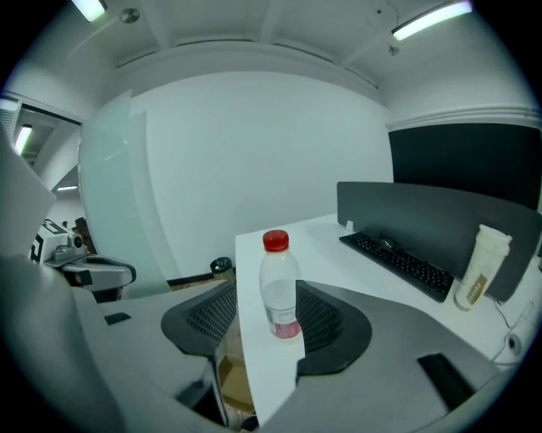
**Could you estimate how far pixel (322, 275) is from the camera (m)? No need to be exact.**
Depth: 0.37 meters.

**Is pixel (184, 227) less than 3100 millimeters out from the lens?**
yes

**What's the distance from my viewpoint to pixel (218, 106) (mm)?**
The depth is 1083 millimeters.

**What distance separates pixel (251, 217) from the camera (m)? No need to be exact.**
Depth: 1.44 meters.

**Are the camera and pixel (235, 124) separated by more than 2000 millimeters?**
no

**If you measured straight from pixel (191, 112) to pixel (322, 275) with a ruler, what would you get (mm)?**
That's roughly 1774 millimeters.

